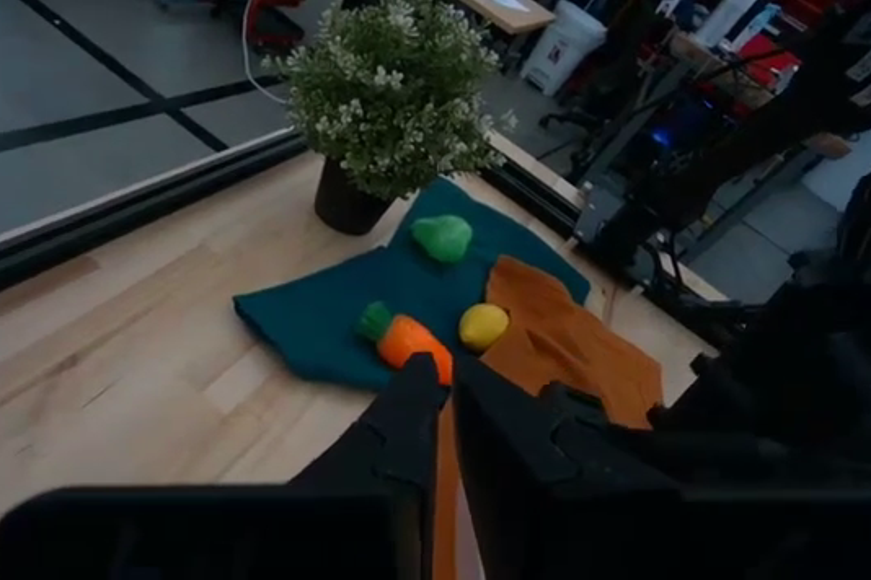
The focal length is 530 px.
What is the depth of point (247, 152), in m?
0.511
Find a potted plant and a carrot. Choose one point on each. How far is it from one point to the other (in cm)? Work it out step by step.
Potted plant: at (395, 65), depth ≈ 40.3 cm
Carrot: at (402, 338), depth ≈ 40.4 cm
Offset across the image ≈ 20.8 cm
Depth offset = 40.4 - 40.3 = 0.1 cm
Distance = sqrt(offset across the image^2 + depth offset^2) = sqrt(20.8^2 + 0.1^2) = 20.8 cm
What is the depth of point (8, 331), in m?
0.311
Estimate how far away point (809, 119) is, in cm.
42.8
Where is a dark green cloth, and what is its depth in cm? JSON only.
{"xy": [300, 313], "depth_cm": 40.8}
